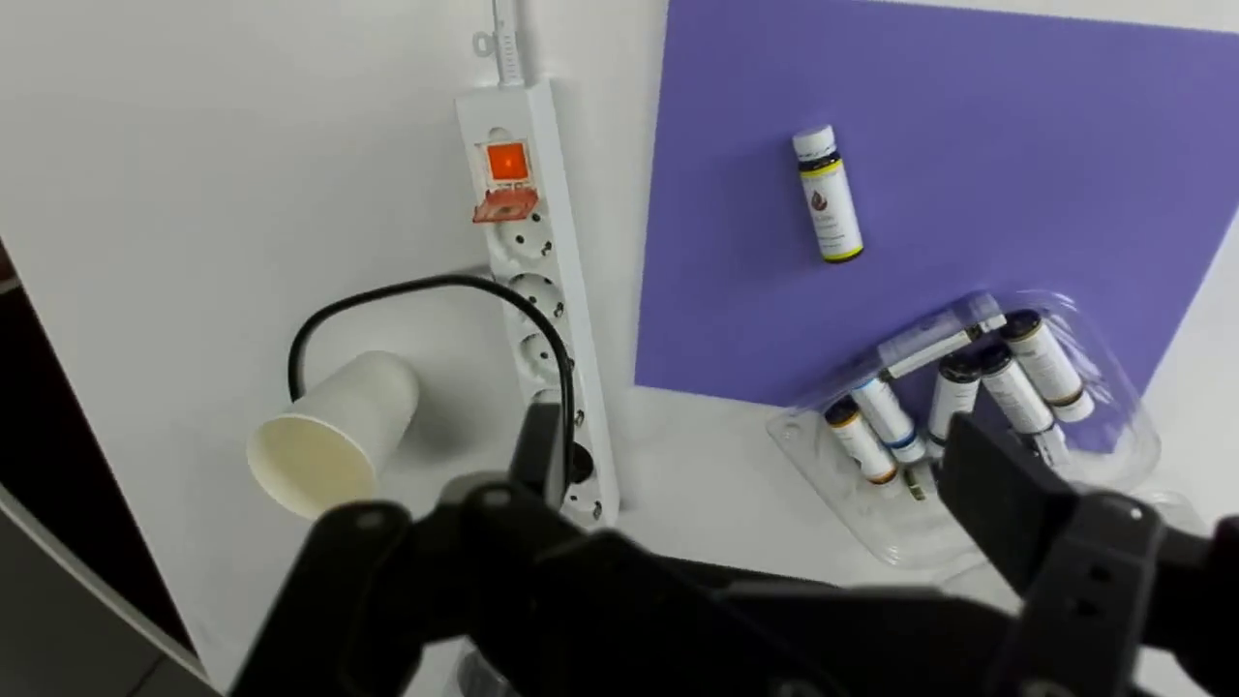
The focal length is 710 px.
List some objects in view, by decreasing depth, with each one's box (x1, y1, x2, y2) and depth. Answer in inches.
1. clear plastic container: [768, 290, 1161, 568]; 21.3 in
2. white paper cup: [247, 351, 419, 519]; 19.6 in
3. small white bottle: [825, 396, 897, 485]; 18.7 in
4. small white bottle: [851, 378, 926, 464]; 18.2 in
5. small white bottle: [980, 345, 1055, 436]; 17.5 in
6. small white bottle: [999, 310, 1095, 422]; 17.2 in
7. small white bottle: [793, 125, 863, 263]; 16.2 in
8. white power strip: [456, 81, 620, 526]; 15.9 in
9. purple paper sheet: [636, 0, 1239, 405]; 15.6 in

